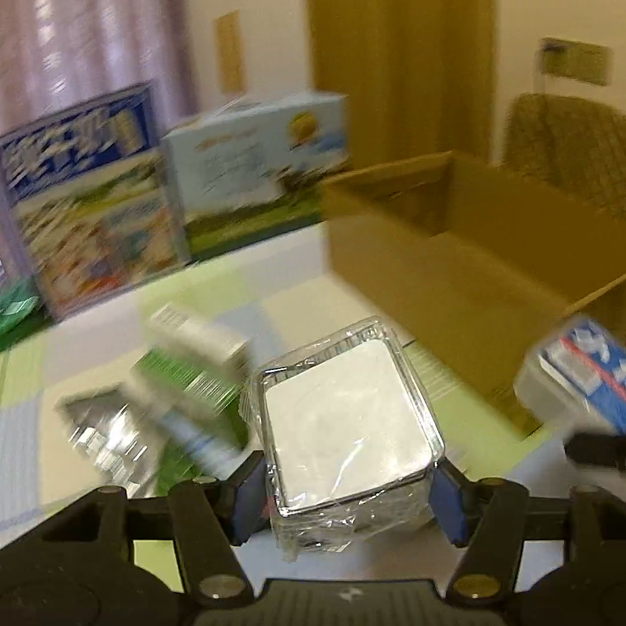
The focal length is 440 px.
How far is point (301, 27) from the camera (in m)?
0.611
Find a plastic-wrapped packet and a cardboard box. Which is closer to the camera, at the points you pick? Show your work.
Plastic-wrapped packet: at (345, 421), depth ~ 14.8 cm
Cardboard box: at (417, 249), depth ~ 36.9 cm
Compare the depths: 14.8 < 36.9
Answer: plastic-wrapped packet
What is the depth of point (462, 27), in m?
0.744
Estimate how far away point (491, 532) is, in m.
0.076
